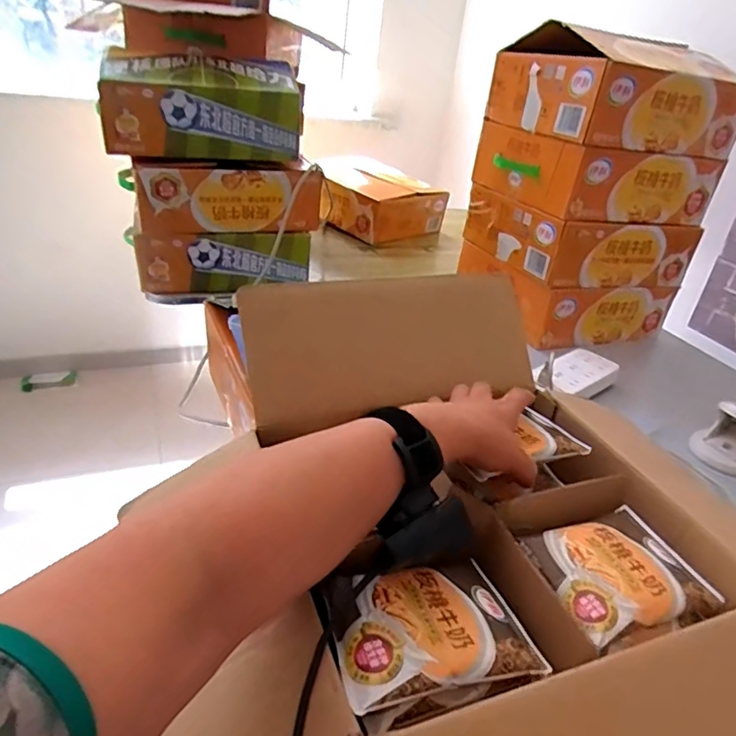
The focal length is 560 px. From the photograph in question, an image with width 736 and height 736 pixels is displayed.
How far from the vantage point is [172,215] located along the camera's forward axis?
2.995 ft

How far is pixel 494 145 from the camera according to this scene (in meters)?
0.95

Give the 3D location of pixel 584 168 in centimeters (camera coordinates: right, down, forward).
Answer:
(31.4, -28.9, 81.1)

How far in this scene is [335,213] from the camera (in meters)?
1.35

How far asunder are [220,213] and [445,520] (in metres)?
0.74

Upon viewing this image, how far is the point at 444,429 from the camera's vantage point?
1.284ft

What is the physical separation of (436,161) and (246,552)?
2001 mm

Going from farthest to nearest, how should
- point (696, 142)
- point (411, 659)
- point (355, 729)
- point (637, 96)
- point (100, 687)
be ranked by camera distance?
point (696, 142) → point (637, 96) → point (411, 659) → point (355, 729) → point (100, 687)

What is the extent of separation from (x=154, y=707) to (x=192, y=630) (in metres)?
0.03

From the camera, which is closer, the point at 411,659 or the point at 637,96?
the point at 411,659

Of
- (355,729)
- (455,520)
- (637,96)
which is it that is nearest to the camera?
(355,729)

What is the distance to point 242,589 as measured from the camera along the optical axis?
26.9cm

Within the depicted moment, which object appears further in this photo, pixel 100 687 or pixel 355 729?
pixel 355 729

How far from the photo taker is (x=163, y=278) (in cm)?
97.7

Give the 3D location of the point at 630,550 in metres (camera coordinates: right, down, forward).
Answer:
(0.202, 0.140, 0.430)

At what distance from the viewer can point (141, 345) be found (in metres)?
2.39

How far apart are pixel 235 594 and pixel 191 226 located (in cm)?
79.1

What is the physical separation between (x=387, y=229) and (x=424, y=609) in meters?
1.09

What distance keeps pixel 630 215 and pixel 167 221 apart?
0.75 m

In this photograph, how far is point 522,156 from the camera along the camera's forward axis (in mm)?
904

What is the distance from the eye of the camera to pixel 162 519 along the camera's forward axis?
261mm

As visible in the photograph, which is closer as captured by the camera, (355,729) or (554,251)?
(355,729)

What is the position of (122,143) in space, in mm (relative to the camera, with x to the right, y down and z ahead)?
(-372, -341, 849)
